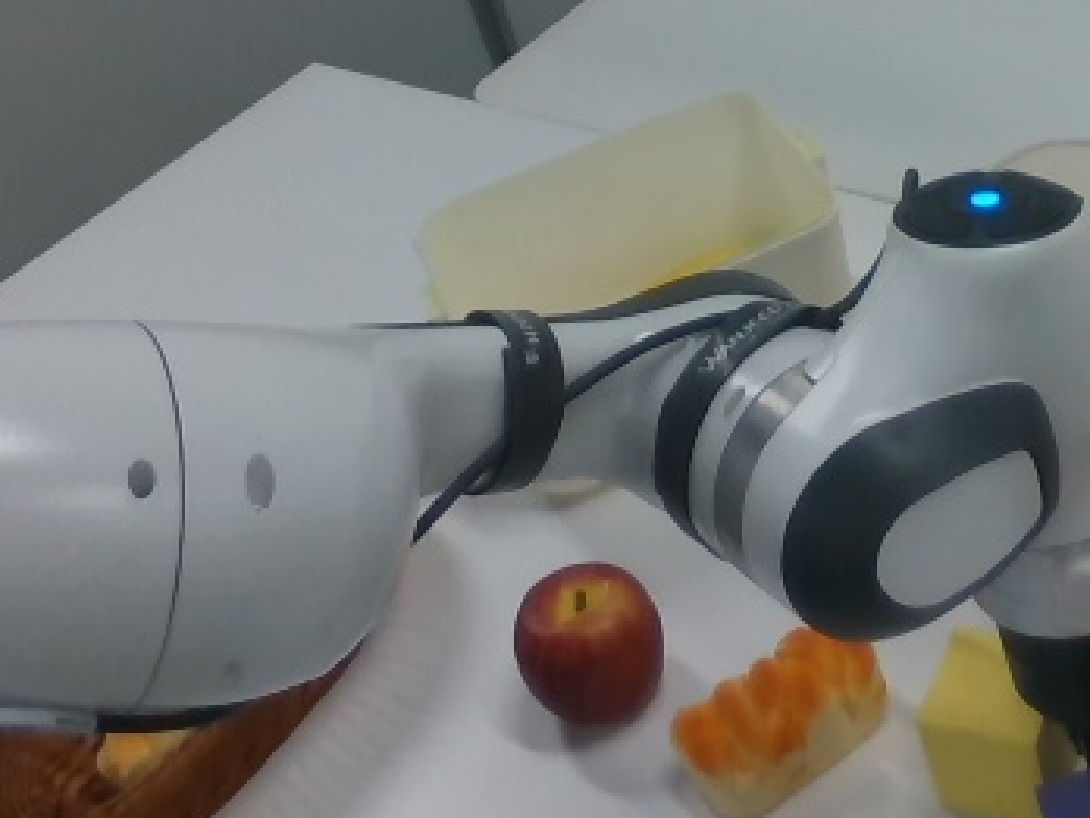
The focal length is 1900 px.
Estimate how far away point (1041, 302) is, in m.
0.668
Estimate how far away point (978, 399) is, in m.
0.662
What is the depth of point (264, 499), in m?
0.511
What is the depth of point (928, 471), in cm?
64.3
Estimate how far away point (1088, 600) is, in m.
0.720
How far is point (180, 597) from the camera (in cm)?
50.0
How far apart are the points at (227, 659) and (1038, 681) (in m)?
0.364
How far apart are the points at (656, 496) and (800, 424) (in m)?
0.093
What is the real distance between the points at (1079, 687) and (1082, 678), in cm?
0.6
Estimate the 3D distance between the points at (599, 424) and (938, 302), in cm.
14.4
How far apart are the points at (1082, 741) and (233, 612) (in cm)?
41.2
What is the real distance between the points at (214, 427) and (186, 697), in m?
0.076
